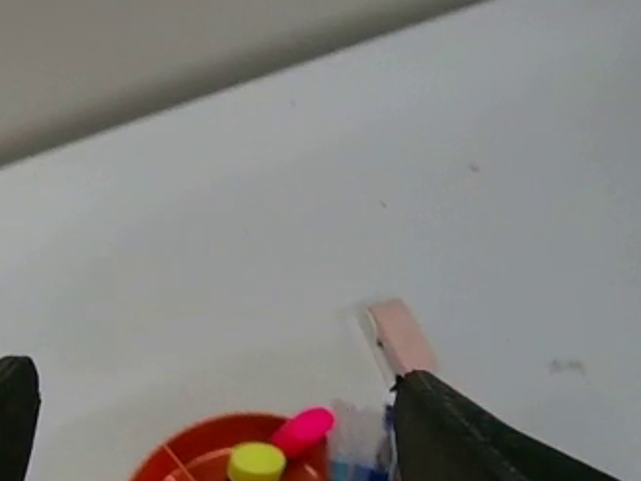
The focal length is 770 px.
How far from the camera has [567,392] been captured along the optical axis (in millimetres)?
536

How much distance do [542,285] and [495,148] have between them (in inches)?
4.75

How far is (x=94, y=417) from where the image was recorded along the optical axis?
0.484 metres

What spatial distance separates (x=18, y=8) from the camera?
47.0cm

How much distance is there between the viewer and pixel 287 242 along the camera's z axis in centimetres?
56.5

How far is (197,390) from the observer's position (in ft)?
1.647

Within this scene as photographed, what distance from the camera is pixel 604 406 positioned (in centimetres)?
53.5

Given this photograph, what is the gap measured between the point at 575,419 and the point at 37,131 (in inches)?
17.38

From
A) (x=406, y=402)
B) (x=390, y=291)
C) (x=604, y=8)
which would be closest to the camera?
(x=406, y=402)

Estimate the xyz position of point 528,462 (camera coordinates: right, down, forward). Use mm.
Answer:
(26, 28, 96)

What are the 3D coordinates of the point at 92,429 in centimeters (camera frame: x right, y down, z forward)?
(-14.8, 12.3, 48.0)

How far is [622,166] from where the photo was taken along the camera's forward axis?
636 mm

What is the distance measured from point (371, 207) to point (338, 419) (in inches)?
9.46

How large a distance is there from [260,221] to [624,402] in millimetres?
284

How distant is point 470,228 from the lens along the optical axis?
59.0 centimetres

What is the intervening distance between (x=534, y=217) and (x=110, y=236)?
32.0 centimetres

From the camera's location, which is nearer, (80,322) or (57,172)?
(80,322)

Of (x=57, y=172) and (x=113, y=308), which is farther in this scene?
(x=57, y=172)

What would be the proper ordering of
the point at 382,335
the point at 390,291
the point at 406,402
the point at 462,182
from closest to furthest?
1. the point at 406,402
2. the point at 382,335
3. the point at 390,291
4. the point at 462,182

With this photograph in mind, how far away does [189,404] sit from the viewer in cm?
49.7

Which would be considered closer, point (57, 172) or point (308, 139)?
point (57, 172)

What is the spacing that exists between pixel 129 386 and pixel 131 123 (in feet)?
0.707

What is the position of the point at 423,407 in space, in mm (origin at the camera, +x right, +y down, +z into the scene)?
(17, 28, 128)
